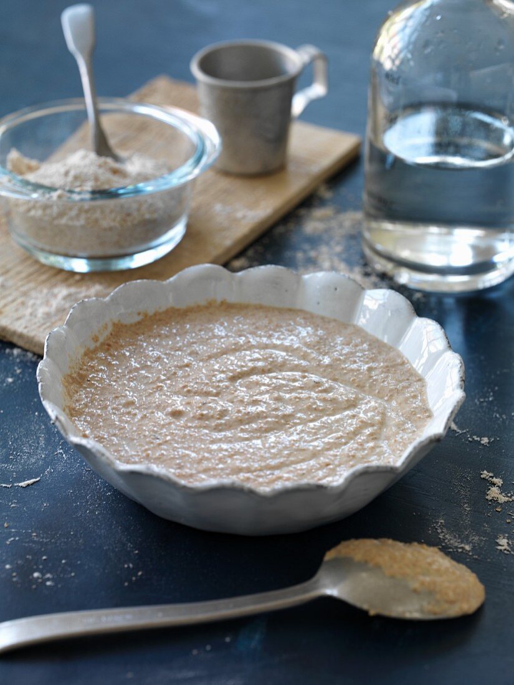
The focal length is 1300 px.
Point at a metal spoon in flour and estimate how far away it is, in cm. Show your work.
Pixel: (83, 55)
Endpoints: (73, 5), (103, 156)
Size in the image = √((103 - 73)² + (156 - 5)²) = 154 px
Actual size ≈ 8.8 cm
Depth = focal length × actual size / size in the image = 1300 × 8.8 / 154 = 74.3 cm
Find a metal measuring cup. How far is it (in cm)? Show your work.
Pixel: (255, 98)
Endpoints: (235, 173), (270, 42)
Size in the image = √((270 - 235)² + (173 - 42)²) = 136 px
Actual size ≈ 8.2 cm
Depth = focal length × actual size / size in the image = 1300 × 8.2 / 136 = 78.4 cm
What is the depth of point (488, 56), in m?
0.66
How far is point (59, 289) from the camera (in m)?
0.69
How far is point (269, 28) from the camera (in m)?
0.99
